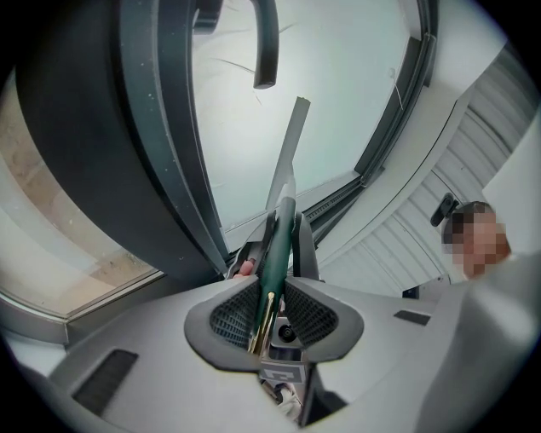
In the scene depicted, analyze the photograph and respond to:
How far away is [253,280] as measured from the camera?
3.64 inches

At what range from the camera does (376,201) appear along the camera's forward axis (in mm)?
1170

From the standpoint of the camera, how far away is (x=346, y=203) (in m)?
0.521

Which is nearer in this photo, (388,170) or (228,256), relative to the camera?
(228,256)

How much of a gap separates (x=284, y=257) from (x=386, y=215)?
5.423ft

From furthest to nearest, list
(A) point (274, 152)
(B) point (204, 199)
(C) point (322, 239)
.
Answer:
(C) point (322, 239), (A) point (274, 152), (B) point (204, 199)

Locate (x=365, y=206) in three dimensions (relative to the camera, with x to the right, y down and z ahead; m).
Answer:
(1.108, -0.112, 1.306)

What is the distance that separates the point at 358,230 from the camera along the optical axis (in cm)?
149.1

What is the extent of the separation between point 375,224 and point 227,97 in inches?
70.42

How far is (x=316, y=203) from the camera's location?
422 mm

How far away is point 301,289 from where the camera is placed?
8.0 centimetres

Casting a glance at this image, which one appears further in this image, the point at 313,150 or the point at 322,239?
the point at 322,239

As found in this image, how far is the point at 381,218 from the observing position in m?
1.215

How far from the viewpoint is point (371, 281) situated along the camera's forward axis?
5.586 ft

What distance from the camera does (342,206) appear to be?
0.503m

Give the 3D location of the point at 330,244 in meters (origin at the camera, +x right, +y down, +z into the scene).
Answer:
(0.975, 0.457, 1.972)

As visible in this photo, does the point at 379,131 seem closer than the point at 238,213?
No

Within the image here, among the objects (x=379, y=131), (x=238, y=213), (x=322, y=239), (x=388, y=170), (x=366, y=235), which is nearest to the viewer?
(x=238, y=213)

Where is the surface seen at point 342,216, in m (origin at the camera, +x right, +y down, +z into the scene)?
(0.978, 0.008, 1.603)

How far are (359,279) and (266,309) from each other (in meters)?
2.638

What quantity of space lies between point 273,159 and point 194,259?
0.231 metres

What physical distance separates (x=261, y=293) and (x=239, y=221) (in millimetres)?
250

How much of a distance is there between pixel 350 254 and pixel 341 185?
1.913 meters
